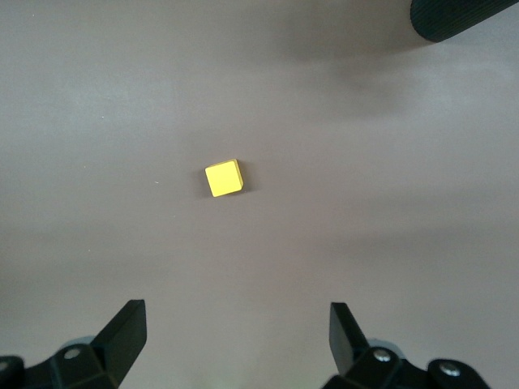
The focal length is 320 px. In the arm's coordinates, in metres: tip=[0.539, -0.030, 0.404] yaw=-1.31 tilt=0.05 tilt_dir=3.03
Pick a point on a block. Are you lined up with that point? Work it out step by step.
Block: pixel (223, 178)
Going straight down, the gripper lands at: (257, 193)
Error right in the image ≈ -0.053 m
Error up in the image ≈ 0.032 m
Image right, in the arm's axes = (cos(yaw), sin(yaw)) = (cos(-1.31), sin(-1.31)) = (0.258, -0.966)
Image up, in the arm's axes = (-sin(yaw), cos(yaw)) = (0.966, 0.258)
Move = error right × image right + error up × image up = -0.053 × (0.258, -0.966) + 0.032 × (0.966, 0.258) = (0.017, 0.059) m
New position = tip + move = (0.539, -0.030) + (0.017, 0.059) = (0.556, 0.029) m
Distance to move = √(0.017² + 0.059²) = 0.061 m
Lined up (within 0.02 m)? 0.061 ≥ 0.02, so no
